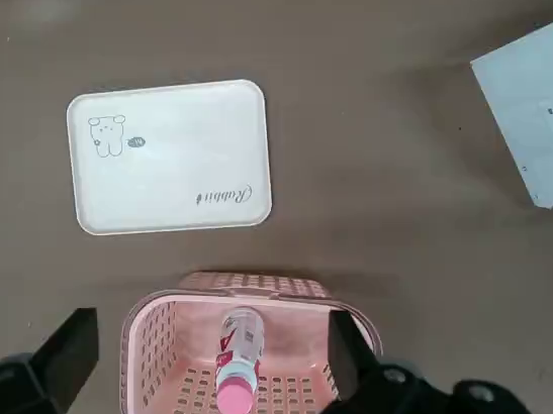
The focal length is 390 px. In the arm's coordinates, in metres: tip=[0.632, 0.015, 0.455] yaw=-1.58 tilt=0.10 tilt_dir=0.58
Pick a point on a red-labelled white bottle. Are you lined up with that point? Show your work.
Red-labelled white bottle: at (239, 360)
Where the gripper would land: (252, 208)
Offset right in the image ≈ -0.010 m
Offset up in the image ≈ -0.163 m
Image right, in the arm's axes = (cos(yaw), sin(yaw)) = (cos(-1.58), sin(-1.58)) = (-0.009, -1.000)
Image up, in the arm's axes = (-sin(yaw), cos(yaw)) = (1.000, -0.009)
Move = offset right × image right + offset up × image up = -0.010 × (-0.009, -1.000) + (-0.163) × (1.000, -0.009) = (-0.163, 0.011) m
New position = tip + move = (0.632, 0.015) + (-0.163, 0.011) = (0.469, 0.026) m
Length of the move = √((-0.163)² + 0.011²) = 0.163 m
Lined up (within 0.02 m)? 0.163 ≥ 0.02, so no
